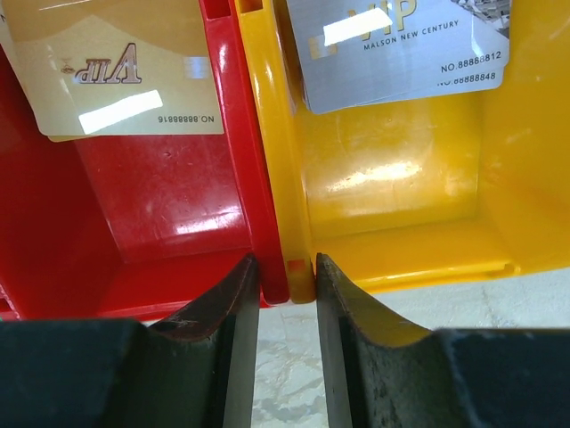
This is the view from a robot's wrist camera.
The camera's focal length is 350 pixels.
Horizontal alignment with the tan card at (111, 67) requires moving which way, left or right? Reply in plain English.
Hmm, left.
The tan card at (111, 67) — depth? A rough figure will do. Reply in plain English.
The depth is 142 mm.
